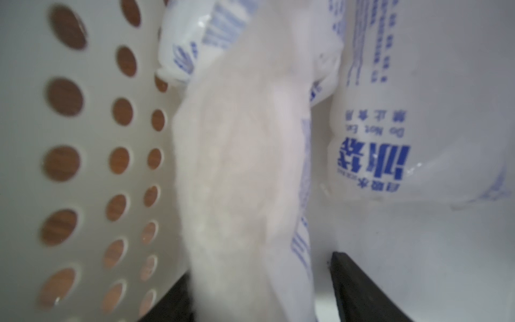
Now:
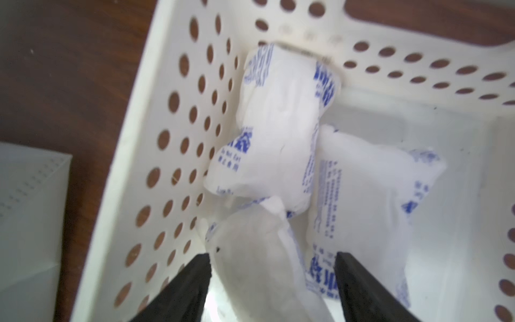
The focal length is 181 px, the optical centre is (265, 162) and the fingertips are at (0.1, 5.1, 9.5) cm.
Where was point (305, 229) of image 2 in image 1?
[329, 107]
